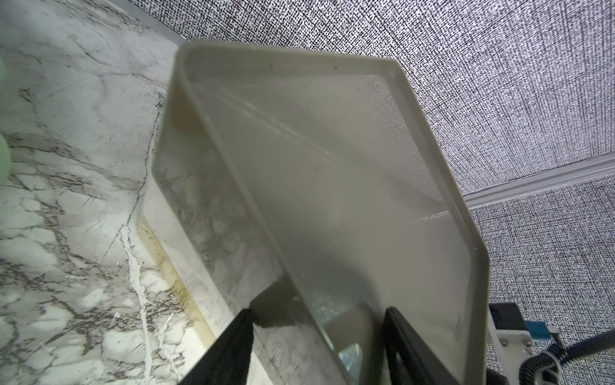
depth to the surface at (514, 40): 320mm.
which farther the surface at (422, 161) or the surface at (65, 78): The surface at (65, 78).
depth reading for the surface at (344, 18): 301mm.
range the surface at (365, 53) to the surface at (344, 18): 63mm.
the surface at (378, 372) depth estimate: 89mm.
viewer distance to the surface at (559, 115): 425mm.
